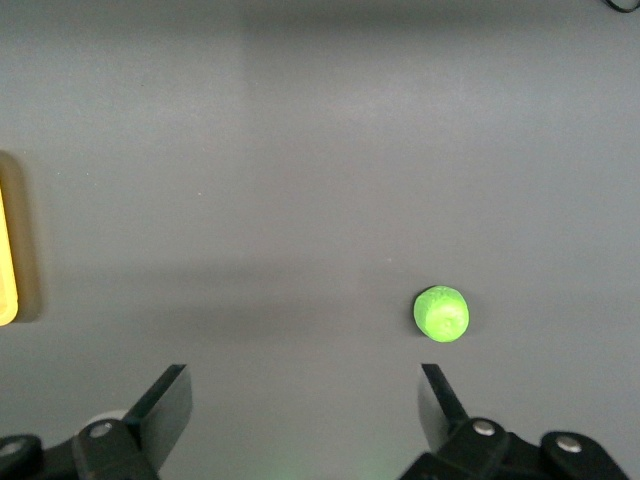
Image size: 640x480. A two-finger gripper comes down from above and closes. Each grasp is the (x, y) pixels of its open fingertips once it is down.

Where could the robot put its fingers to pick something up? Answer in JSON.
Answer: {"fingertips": [[414, 330], [468, 294]]}

